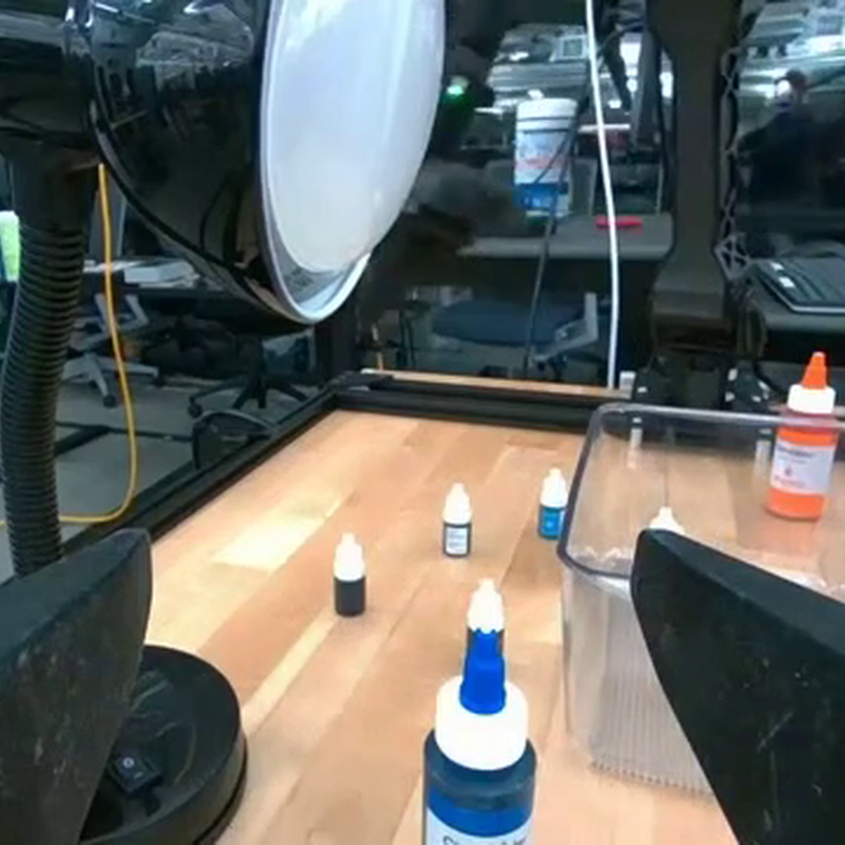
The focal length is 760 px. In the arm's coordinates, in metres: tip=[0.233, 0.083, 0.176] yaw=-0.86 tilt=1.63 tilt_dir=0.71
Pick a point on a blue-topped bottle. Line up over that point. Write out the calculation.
Blue-topped bottle: at (477, 749)
Where the gripper would land: below the picture
Gap right in the picture ≈ 0.031 m
Gap up in the picture ≈ 0.080 m
Picture right, in the arm's axes = (cos(yaw), sin(yaw)) = (cos(-0.86), sin(-0.86)) = (0.652, -0.758)
Picture up, in the arm's axes = (-sin(yaw), cos(yaw)) = (0.758, 0.652)
Move = gap right × picture right + gap up × picture up = 0.031 × (0.652, -0.758) + 0.080 × (0.758, 0.652) = (0.081, 0.029) m
New position = tip + move = (0.233, 0.083) + (0.081, 0.029) = (0.314, 0.112) m
Distance to move = √(0.081² + 0.029²) = 0.086 m
Lined up before the move (within 0.02 m)? 0.086 ≥ 0.02, so no
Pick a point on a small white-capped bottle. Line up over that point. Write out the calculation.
Small white-capped bottle: at (456, 505)
Where the gripper would land: below the picture
Gap right in the picture ≈ 0.074 m
Gap up in the picture ≈ 0.383 m
Picture right, in the arm's axes = (cos(yaw), sin(yaw)) = (cos(-0.86), sin(-0.86)) = (0.652, -0.758)
Picture up, in the arm's axes = (-sin(yaw), cos(yaw)) = (0.758, 0.652)
Move = gap right × picture right + gap up × picture up = 0.074 × (0.652, -0.758) + 0.383 × (0.758, 0.652) = (0.339, 0.194) m
New position = tip + move = (0.233, 0.083) + (0.339, 0.194) = (0.572, 0.277) m
Distance to move = √(0.339² + 0.194²) = 0.391 m
Lined up before the move (within 0.02 m)? 0.391 ≥ 0.02, so no
